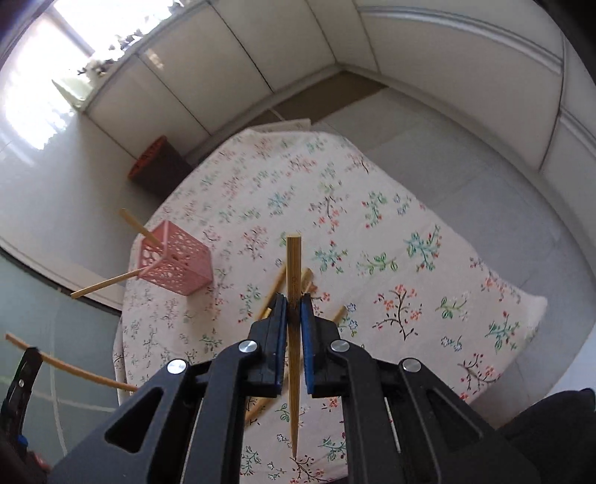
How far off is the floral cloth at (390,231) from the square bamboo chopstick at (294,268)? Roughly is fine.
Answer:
Roughly 0.18 meters in a straight line.
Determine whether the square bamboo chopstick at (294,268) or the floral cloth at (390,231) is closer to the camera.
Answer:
It's the square bamboo chopstick.
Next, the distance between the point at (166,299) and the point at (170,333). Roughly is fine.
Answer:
It comes to 0.07 meters.
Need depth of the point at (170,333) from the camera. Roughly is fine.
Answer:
Maybe 0.33 meters.
